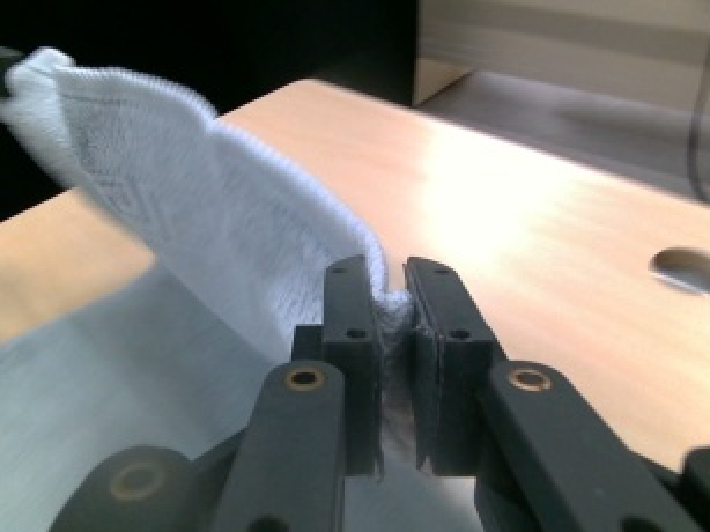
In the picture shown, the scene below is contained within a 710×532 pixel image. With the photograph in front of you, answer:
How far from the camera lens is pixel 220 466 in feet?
0.200

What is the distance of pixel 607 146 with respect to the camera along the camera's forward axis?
64.56 inches

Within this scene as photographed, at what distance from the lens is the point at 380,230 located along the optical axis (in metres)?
0.450

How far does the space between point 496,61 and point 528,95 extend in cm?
45.4

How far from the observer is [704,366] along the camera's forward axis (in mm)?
314

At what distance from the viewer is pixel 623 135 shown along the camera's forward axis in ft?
5.478

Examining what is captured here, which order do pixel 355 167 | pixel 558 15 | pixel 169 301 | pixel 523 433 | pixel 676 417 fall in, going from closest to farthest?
pixel 523 433, pixel 676 417, pixel 169 301, pixel 355 167, pixel 558 15

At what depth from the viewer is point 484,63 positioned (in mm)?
1590

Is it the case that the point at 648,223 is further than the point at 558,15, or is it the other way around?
the point at 558,15

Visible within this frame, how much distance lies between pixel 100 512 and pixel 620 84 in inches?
62.42

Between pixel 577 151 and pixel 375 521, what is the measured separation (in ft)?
5.343

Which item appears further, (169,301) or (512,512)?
(169,301)

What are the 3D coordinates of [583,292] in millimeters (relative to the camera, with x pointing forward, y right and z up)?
(368, 166, -19)

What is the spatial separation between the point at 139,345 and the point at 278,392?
350 millimetres

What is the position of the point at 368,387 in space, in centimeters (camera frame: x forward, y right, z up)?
(7.7, 0.2, -1.9)

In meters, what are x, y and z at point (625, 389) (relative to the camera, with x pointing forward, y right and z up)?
(0.308, 0.164, -0.075)

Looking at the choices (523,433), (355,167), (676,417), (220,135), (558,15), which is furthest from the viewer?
(558,15)

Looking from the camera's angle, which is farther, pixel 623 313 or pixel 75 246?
pixel 75 246

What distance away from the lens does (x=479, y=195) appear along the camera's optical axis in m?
0.472

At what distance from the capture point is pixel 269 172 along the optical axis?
0.477ft

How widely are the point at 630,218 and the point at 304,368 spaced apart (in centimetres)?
42.8

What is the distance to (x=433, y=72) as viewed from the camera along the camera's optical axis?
1972 mm
